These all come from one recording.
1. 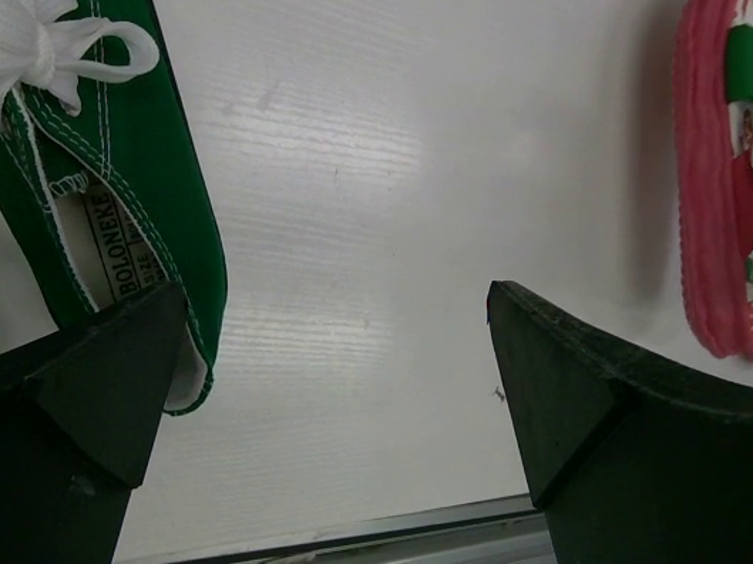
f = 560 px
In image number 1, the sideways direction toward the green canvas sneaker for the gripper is left.
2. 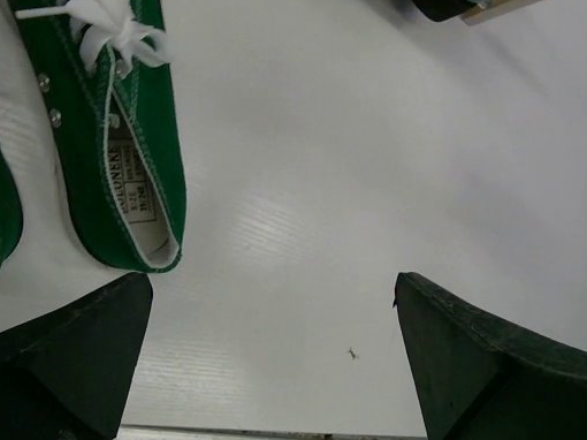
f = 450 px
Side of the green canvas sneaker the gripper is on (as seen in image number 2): right
